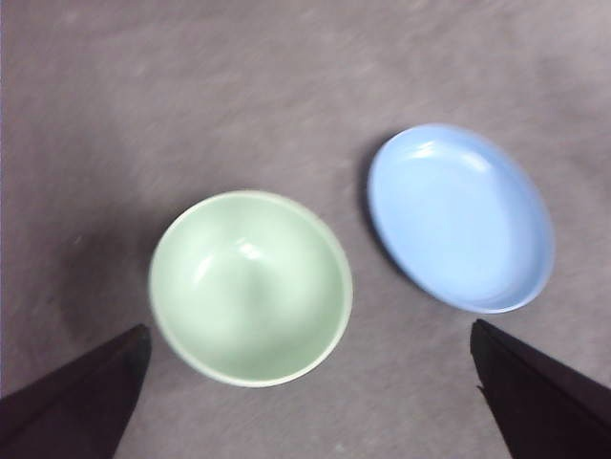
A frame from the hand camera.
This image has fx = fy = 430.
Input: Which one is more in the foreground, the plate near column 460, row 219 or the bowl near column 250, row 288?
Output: The bowl
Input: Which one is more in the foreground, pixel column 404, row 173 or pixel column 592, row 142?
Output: Pixel column 404, row 173
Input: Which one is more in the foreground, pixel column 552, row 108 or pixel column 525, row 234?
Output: Pixel column 525, row 234
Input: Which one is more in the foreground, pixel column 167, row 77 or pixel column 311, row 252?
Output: Pixel column 311, row 252
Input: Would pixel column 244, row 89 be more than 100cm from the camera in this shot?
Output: No
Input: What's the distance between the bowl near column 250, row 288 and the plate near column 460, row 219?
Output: 23cm
